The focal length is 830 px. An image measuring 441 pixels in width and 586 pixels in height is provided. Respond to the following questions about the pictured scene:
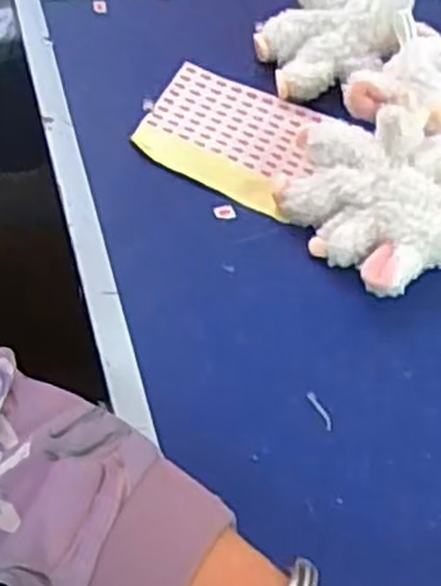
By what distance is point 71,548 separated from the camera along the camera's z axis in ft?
1.152

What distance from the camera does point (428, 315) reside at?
51.6 centimetres

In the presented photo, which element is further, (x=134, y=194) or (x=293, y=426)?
(x=134, y=194)

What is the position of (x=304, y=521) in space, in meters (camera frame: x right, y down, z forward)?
(0.043, 0.118, 0.436)

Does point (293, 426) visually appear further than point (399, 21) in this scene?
No

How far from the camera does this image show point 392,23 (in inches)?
23.55

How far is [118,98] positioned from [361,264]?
20.1 centimetres

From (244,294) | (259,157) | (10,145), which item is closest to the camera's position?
(244,294)

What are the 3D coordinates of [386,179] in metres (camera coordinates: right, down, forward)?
(0.097, -0.067, 0.510)

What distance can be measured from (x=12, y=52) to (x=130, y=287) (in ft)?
0.803

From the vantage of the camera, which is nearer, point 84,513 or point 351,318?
point 84,513

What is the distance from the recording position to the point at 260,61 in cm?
60.5

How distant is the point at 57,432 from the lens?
376 millimetres

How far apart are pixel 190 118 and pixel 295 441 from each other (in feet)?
0.784

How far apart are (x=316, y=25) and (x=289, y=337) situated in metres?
0.240

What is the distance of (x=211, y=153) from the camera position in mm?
562

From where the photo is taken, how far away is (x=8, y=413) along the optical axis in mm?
383

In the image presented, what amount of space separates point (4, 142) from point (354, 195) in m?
0.332

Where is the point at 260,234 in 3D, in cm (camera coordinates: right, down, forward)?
(2.4, -3.7, 53.2)

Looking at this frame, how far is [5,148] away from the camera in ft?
2.328

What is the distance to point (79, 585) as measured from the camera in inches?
13.71

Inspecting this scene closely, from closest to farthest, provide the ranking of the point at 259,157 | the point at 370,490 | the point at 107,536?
the point at 107,536, the point at 370,490, the point at 259,157

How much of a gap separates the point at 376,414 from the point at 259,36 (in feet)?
0.937
